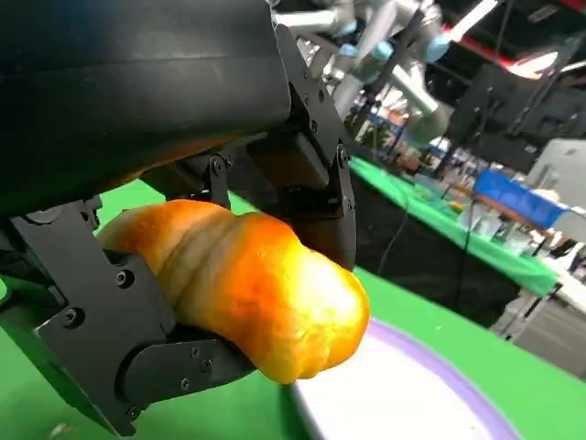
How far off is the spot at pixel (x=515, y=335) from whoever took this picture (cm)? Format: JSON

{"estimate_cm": 100.7}

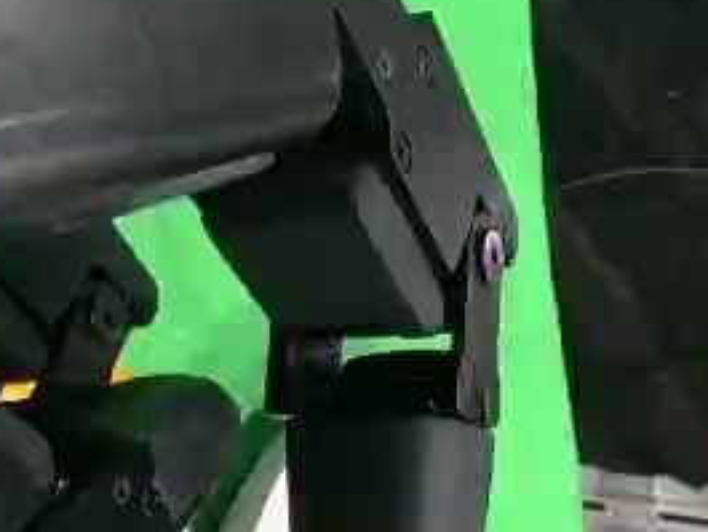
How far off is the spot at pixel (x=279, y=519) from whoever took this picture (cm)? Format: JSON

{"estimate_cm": 33.5}

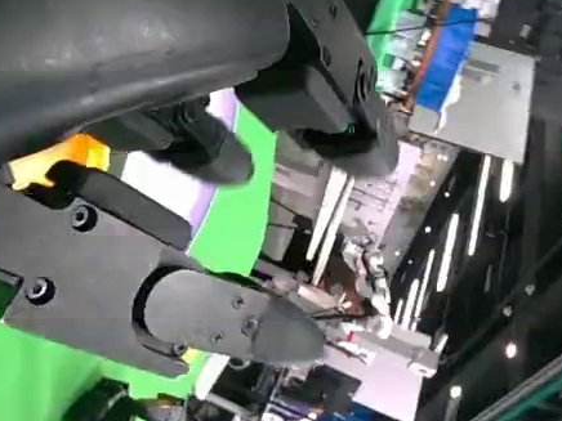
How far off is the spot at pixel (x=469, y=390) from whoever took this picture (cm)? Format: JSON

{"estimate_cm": 568.3}

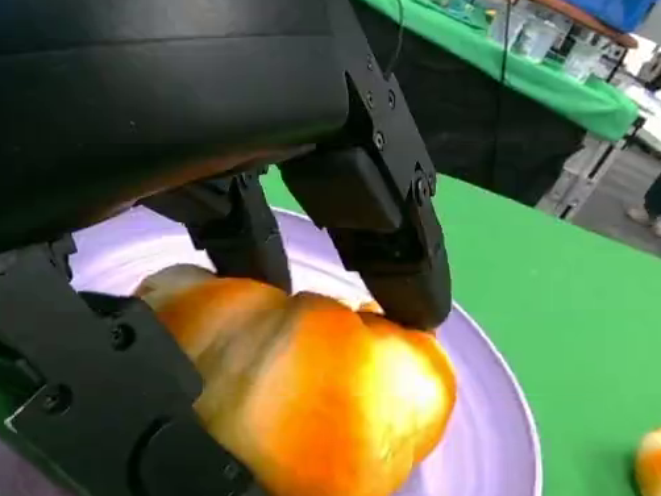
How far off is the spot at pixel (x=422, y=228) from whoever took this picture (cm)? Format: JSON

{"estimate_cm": 13.3}

